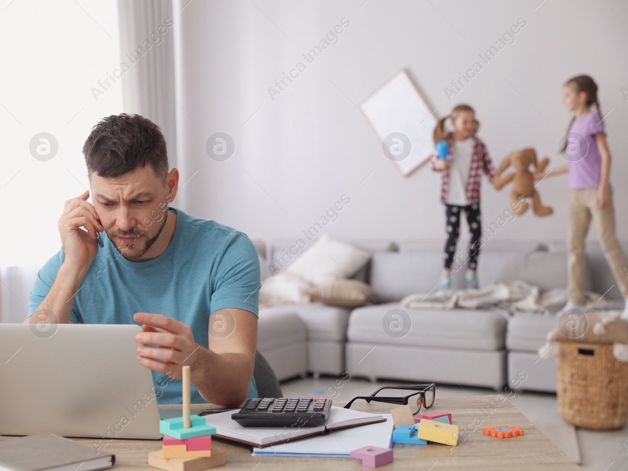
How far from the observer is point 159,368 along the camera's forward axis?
2.74ft

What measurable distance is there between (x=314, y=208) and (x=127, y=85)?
5.25ft

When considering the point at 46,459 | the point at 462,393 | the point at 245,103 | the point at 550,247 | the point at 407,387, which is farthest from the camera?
the point at 245,103

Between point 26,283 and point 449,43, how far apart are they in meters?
3.16

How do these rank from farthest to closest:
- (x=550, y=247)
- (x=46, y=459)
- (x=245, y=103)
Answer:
(x=245, y=103)
(x=550, y=247)
(x=46, y=459)

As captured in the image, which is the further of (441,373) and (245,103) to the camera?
(245,103)

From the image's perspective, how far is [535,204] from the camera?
3718 mm

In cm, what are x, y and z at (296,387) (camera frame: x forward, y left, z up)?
(339, 10, -84)

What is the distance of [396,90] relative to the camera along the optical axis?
14.2 ft

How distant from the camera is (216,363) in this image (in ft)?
3.46

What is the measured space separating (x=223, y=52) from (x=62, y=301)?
389cm

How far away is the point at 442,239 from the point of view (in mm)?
4207

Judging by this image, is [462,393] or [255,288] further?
[462,393]

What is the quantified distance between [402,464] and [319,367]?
2833mm

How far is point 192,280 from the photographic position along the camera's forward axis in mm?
1326

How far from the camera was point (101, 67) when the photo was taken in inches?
162

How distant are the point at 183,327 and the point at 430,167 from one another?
354 centimetres

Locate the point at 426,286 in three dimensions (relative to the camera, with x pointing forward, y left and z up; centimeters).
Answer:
(384, -70, -32)

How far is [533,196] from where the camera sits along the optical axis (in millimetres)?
3710

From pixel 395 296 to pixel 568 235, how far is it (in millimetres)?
1109

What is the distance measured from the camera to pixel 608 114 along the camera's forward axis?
3824mm

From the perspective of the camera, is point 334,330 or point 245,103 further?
point 245,103

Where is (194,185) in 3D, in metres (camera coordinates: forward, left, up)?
(4.99, 0.97, 0.41)
